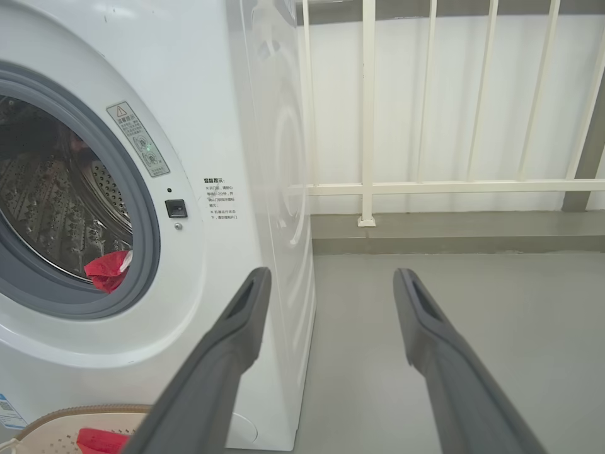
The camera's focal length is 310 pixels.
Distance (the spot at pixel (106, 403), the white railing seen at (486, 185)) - 1.412 metres
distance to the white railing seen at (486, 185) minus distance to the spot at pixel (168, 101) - 0.926 metres
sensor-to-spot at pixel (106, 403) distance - 0.531 metres
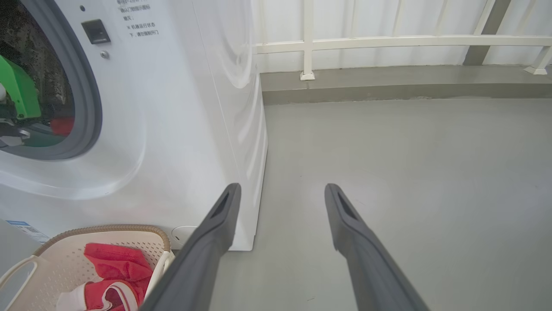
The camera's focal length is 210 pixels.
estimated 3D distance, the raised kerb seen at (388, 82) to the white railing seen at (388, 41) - 0.195 metres
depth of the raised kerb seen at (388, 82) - 1.070 metres
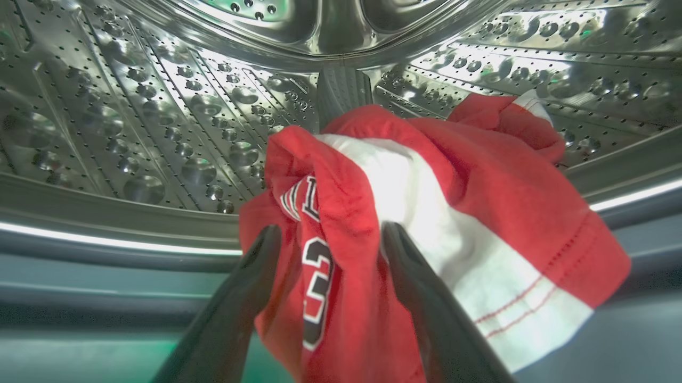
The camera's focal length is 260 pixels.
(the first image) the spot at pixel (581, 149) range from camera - 1.206 metres
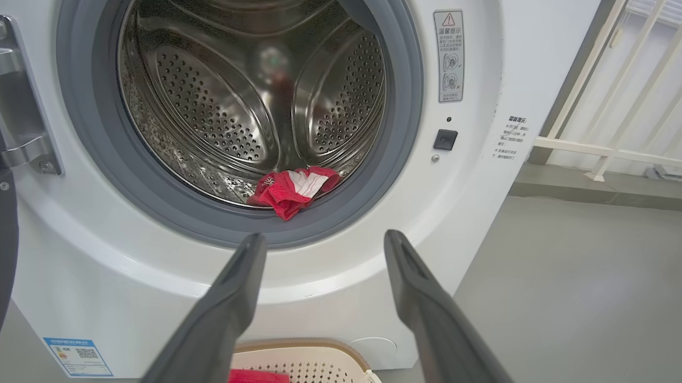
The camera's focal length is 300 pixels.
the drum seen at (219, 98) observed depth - 0.649 metres
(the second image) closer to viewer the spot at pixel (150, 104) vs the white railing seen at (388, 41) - The spot at pixel (150, 104)
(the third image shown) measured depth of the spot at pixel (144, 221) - 0.113 metres
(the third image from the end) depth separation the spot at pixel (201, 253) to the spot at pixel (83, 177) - 0.315 metres
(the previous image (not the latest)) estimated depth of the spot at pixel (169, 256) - 0.109 metres
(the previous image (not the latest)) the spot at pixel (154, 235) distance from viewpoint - 0.110 metres
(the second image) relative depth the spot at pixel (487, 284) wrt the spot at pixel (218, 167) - 0.117 metres
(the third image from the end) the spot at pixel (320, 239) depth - 0.555 metres
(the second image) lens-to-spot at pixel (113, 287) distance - 0.414 metres
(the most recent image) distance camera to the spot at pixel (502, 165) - 0.347 metres
